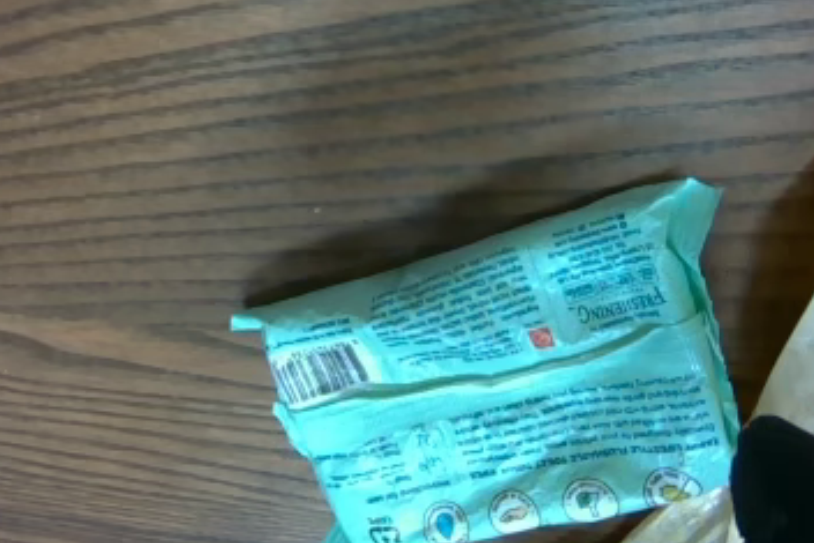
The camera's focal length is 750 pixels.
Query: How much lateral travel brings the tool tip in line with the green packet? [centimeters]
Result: 3.2 centimeters to the right
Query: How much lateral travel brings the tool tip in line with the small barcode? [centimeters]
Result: 1.5 centimeters to the left
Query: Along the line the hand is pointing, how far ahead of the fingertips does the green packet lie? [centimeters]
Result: 7.2 centimeters
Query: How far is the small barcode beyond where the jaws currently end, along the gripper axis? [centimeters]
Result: 8.5 centimeters
